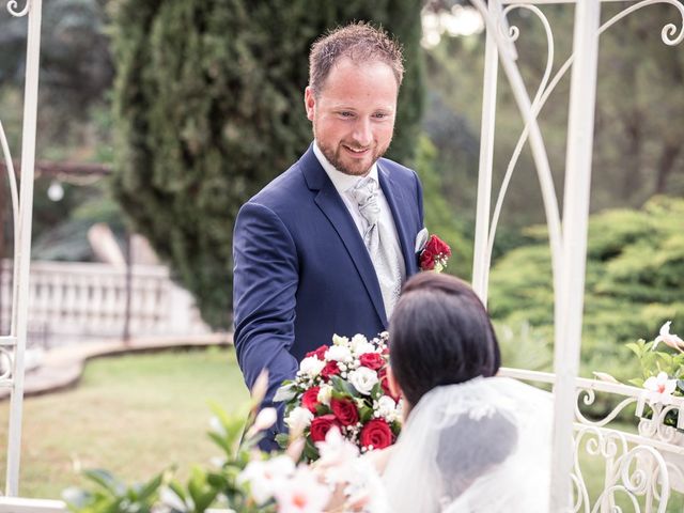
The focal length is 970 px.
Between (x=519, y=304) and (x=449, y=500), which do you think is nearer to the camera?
(x=449, y=500)

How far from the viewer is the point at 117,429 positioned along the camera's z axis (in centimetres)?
785

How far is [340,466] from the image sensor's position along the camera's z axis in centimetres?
184

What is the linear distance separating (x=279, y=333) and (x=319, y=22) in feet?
20.2

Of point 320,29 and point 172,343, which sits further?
point 172,343

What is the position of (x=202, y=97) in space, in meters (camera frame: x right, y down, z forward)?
(-1.26, -1.44, 8.77)

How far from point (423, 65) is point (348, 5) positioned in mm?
1047

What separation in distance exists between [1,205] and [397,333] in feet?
31.0

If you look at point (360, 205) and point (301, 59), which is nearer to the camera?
point (360, 205)

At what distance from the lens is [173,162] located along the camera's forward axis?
29.6 ft

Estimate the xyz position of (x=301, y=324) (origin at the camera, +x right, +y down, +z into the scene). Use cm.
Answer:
(-12, 21, 300)

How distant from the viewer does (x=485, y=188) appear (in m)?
3.72

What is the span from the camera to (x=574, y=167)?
1.80 metres

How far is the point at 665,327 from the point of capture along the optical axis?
11.0 ft

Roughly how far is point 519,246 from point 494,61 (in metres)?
9.38

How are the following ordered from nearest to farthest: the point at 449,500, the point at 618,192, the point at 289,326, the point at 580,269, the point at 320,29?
the point at 580,269 → the point at 449,500 → the point at 289,326 → the point at 320,29 → the point at 618,192

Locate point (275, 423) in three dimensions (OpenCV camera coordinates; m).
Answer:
(-0.19, 0.47, 2.71)

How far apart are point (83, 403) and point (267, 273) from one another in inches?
248

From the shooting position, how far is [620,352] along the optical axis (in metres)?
8.62

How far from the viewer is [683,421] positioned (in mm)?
3260

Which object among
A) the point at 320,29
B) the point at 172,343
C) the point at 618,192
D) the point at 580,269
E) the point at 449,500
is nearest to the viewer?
the point at 580,269

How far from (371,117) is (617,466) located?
1693 millimetres

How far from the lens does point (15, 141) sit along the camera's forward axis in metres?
19.3
